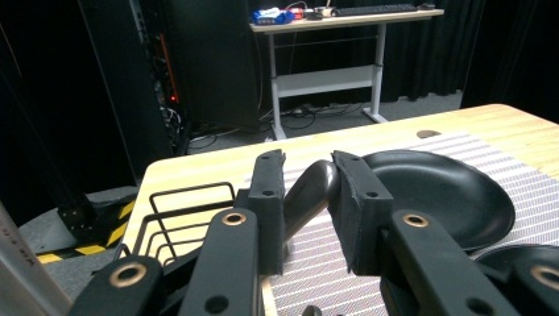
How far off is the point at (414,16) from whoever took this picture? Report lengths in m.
1.41
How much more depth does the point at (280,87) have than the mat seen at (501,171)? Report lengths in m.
1.43
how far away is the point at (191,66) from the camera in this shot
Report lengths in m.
1.79
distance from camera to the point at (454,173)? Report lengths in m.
0.43
